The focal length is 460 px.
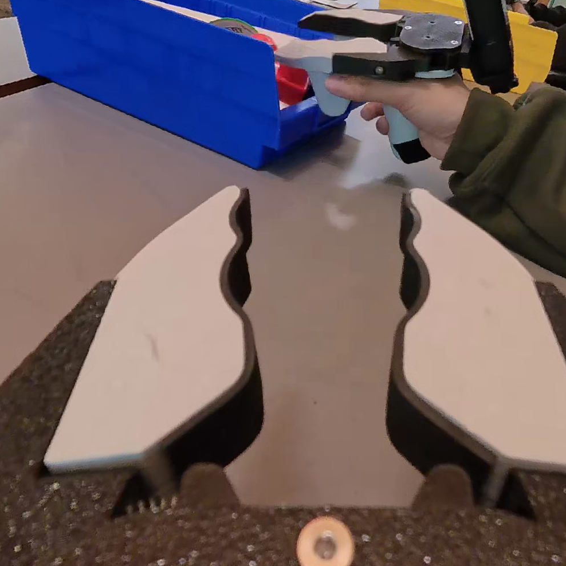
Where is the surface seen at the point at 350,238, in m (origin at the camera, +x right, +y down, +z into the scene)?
(0.049, -0.033, 0.321)

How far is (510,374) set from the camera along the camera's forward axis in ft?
0.235

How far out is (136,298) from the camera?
91 millimetres

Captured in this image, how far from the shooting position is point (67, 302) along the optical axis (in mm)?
240

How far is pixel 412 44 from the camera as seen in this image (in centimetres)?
31.0

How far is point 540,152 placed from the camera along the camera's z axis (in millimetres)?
321

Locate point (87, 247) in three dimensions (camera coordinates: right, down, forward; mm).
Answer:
(-109, -22, 273)

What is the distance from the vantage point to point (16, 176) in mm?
318

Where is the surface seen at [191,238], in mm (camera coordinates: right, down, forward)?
(-20, -11, 105)

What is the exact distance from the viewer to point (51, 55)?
0.423 m

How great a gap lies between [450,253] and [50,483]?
0.257 feet

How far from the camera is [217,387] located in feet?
0.243

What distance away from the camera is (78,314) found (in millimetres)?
89
